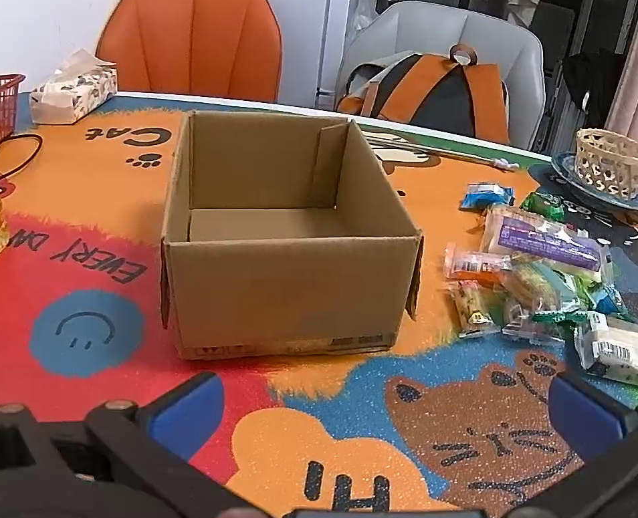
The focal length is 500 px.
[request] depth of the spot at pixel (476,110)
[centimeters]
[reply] ~92.9 cm.
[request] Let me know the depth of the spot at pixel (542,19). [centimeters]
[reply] ~292.1 cm.
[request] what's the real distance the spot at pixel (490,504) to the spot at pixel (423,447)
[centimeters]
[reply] ~5.6 cm.
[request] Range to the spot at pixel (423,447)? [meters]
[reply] ~0.288 m.
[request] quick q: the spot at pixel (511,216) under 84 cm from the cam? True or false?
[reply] True.
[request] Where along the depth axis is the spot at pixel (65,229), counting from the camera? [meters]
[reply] ~0.449 m.
